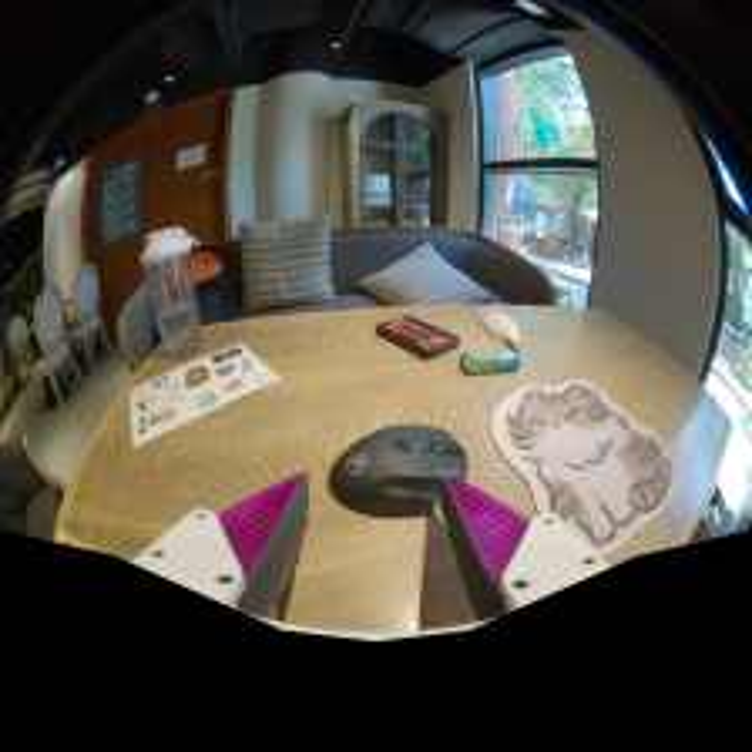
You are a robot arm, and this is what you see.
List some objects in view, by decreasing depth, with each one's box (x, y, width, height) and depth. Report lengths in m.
- wooden glass cabinet: [339, 101, 107, 124]; 1.895 m
- striped pillow: [356, 242, 138, 64]; 1.267 m
- striped pillow: [238, 215, 98, 94]; 1.224 m
- orange round stool: [191, 248, 47, 78]; 1.034 m
- white chair: [114, 285, 47, 88]; 0.868 m
- black red rectangular box: [376, 316, 84, 43]; 0.461 m
- green battery: [460, 352, 60, 24]; 0.385 m
- white sticker sheet: [131, 342, 148, 104]; 0.350 m
- clear plastic bottle: [141, 228, 60, 131]; 0.338 m
- cat-shaped mat: [494, 379, 181, 175]; 0.240 m
- black computer mouse: [329, 426, 138, 91]; 0.210 m

